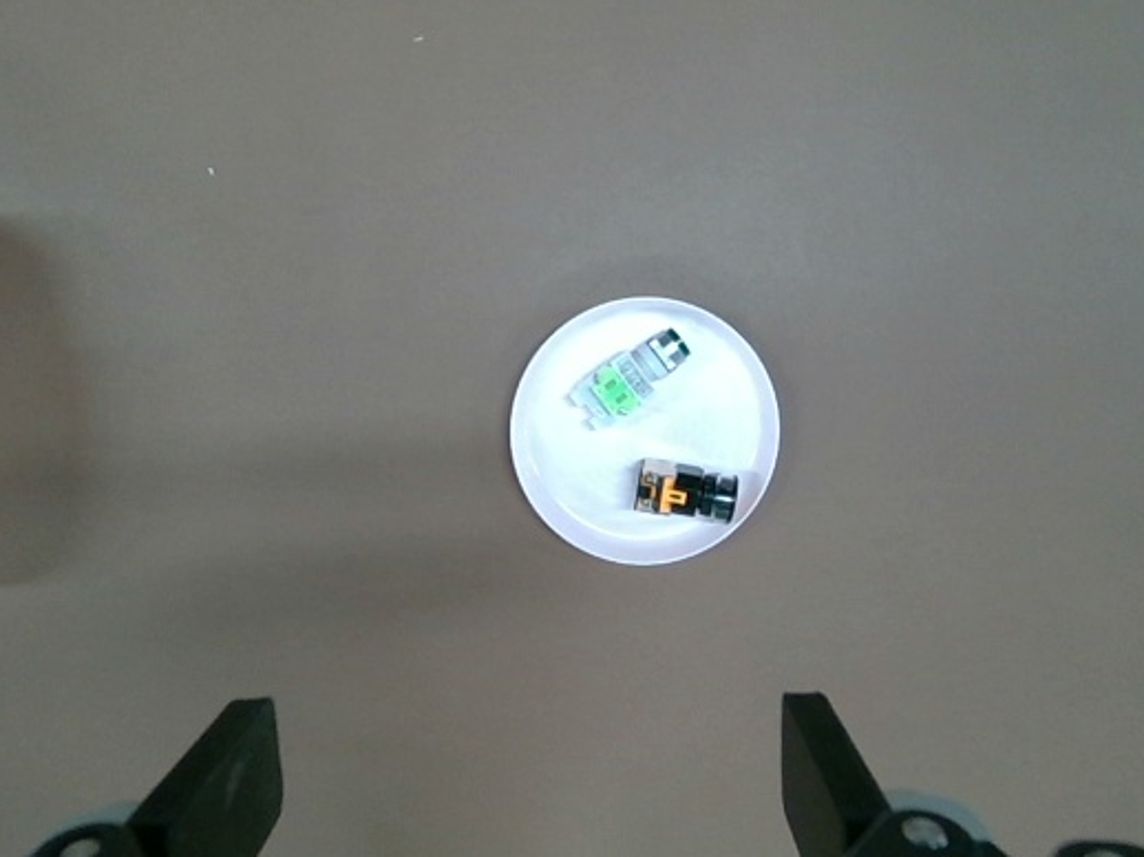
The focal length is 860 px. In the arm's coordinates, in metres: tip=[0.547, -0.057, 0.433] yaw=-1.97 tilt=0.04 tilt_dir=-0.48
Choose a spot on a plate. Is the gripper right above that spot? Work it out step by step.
Plate: at (710, 418)
Where the gripper would land: (562, 441)
Error right in the image ≈ 0.103 m
Error up in the image ≈ 0.014 m
Image right, in the arm's axes = (cos(yaw), sin(yaw)) = (cos(-1.97), sin(-1.97)) = (-0.389, -0.921)
Image up, in the arm's axes = (-sin(yaw), cos(yaw)) = (0.921, -0.389)
Move = error right × image right + error up × image up = 0.103 × (-0.389, -0.921) + 0.014 × (0.921, -0.389) = (-0.027, -0.100) m
Target = tip + move = (0.547, -0.057) + (-0.027, -0.100) = (0.520, -0.157) m
Distance to move = √((-0.027)² + (-0.100)²) = 0.104 m
Lined up (within 0.02 m)? 0.104 ≥ 0.02, so no
